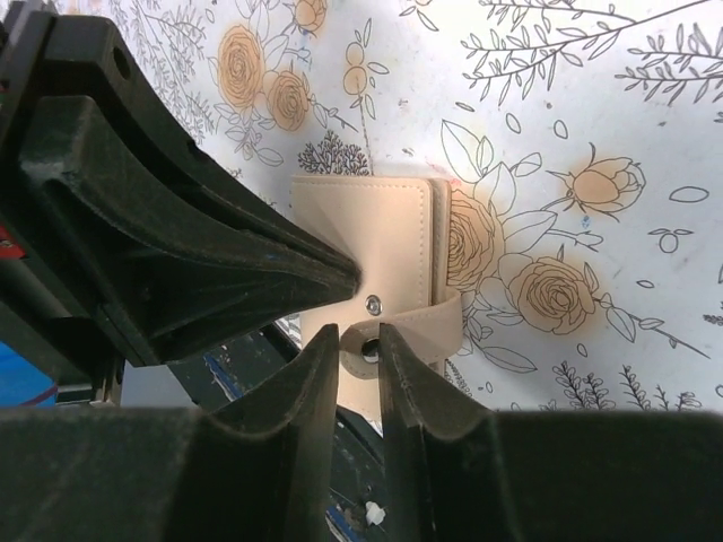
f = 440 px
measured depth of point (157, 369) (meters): 0.395
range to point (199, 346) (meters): 0.163
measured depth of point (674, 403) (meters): 0.133
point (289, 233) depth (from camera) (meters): 0.159
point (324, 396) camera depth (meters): 0.085
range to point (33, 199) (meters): 0.089
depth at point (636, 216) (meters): 0.128
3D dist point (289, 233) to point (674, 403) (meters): 0.135
